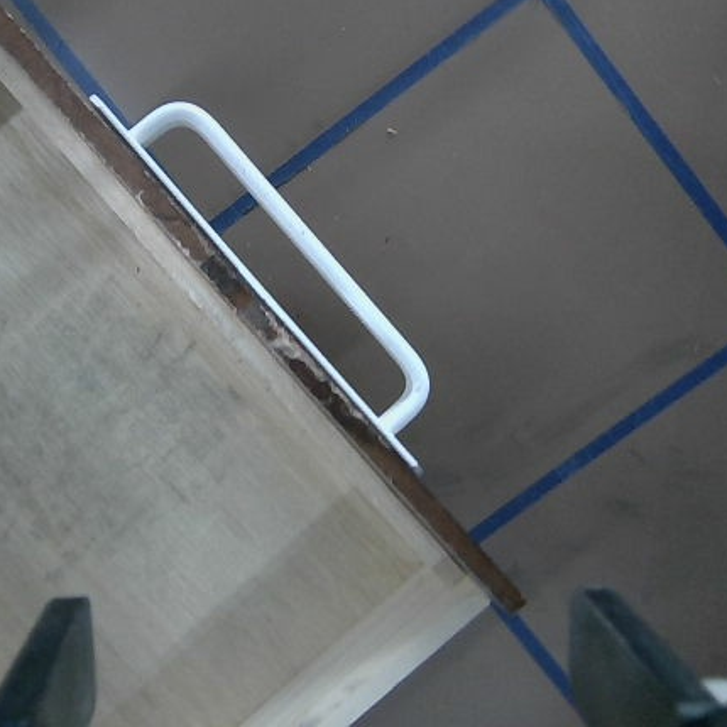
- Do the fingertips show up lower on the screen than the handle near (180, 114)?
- Yes.
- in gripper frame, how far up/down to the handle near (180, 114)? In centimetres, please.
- It's 12.5 cm up in the gripper's frame.
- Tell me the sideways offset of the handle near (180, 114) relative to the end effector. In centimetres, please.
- 4.8 cm left, approximately.
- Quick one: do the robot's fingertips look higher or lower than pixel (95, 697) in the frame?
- In the frame, the robot's fingertips appear higher than pixel (95, 697).
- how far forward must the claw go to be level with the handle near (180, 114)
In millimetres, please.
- Still 166 mm.
